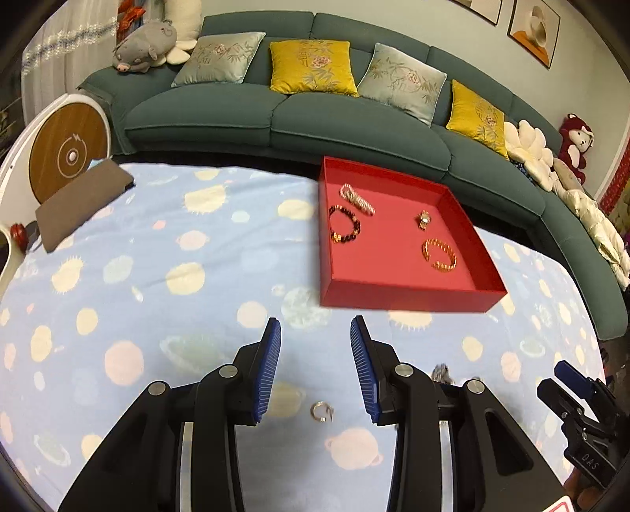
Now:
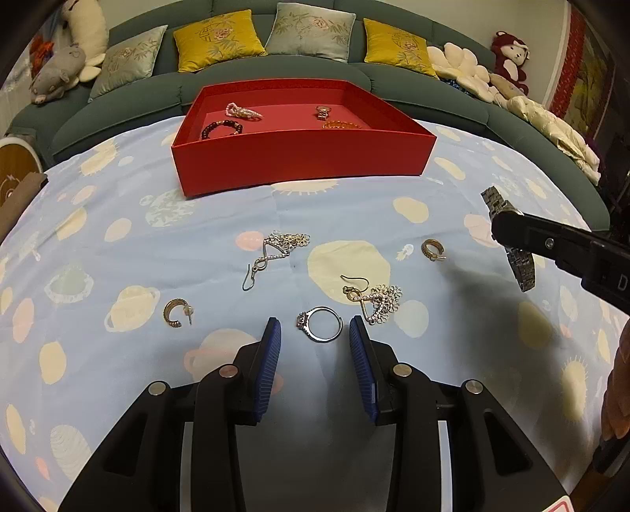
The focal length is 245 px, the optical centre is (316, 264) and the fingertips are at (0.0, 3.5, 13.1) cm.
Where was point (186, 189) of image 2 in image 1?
[326, 302]
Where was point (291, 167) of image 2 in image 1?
[404, 302]
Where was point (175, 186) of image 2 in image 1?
[307, 284]
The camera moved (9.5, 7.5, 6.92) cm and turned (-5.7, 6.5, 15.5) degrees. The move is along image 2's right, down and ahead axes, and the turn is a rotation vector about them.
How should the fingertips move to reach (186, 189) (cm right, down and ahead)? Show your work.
Same point in image 1: (326, 302)
Lens distortion: too large to triangulate
Depth ≈ 17.3 cm
Right of the camera ≈ -10.6 cm
Down from the camera ≈ -6.2 cm
From the fingertips = (right, down, depth) − fingertips = (-10.6, -6.2, 17.3) − (0.0, 3.5, 13.1) = (-10.6, -9.7, 4.2) cm
Would closing now pinch that exact spot? no
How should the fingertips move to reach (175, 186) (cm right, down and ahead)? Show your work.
Same point in image 1: (307, 284)
Lens distortion: too large to triangulate
Depth ≈ 19.4 cm
Right of the camera ≈ -13.2 cm
Down from the camera ≈ -7.4 cm
From the fingertips = (right, down, depth) − fingertips = (-13.2, -7.4, 19.4) − (0.0, 3.5, 13.1) = (-13.2, -10.9, 6.3) cm
Would closing now pinch that exact spot? no
